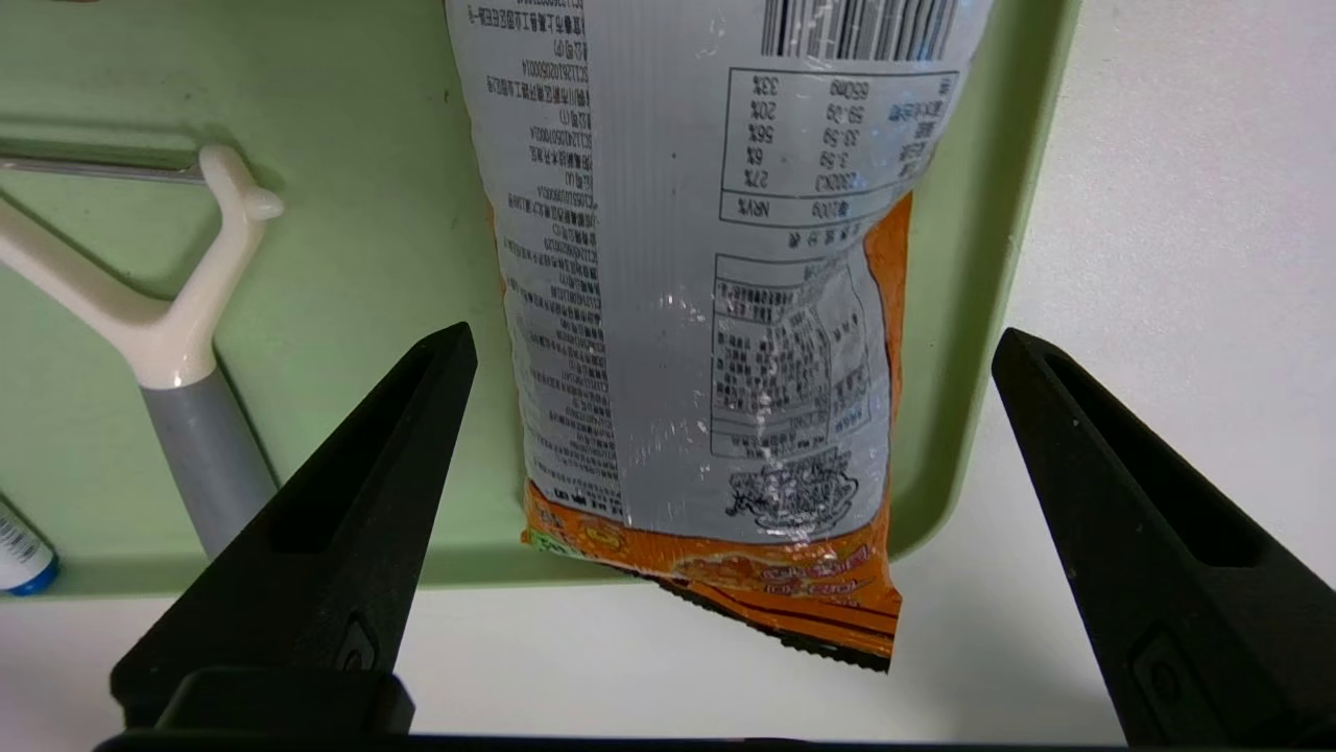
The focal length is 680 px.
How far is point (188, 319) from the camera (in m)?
0.157
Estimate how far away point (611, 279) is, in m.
0.114
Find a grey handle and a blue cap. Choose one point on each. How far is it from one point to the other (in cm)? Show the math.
Grey handle: pixel (215, 461), depth ≈ 18.0 cm
Blue cap: pixel (39, 583), depth ≈ 22.2 cm
Difference in the image plane ≈ 9.9 cm
Depth difference = 22.2 − 18.0 = 4.2 cm
Straight-line distance = √(difference in the image plane² + depth difference²) = √(9.9² + 4.2²) = 10.8 cm
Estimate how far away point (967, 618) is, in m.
0.240
